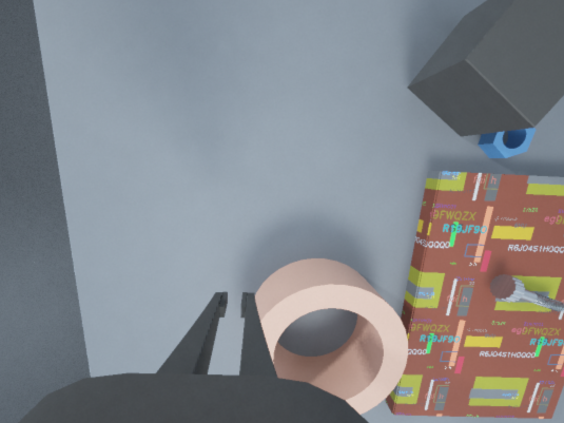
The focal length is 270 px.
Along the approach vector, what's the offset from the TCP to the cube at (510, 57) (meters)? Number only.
0.024
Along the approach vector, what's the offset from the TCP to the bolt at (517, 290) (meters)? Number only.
0.049
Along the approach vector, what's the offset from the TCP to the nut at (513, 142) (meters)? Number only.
0.074
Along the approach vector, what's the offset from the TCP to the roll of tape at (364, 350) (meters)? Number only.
0.058
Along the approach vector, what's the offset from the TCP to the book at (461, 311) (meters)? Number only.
0.069
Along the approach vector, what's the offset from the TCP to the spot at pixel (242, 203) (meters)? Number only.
0.079
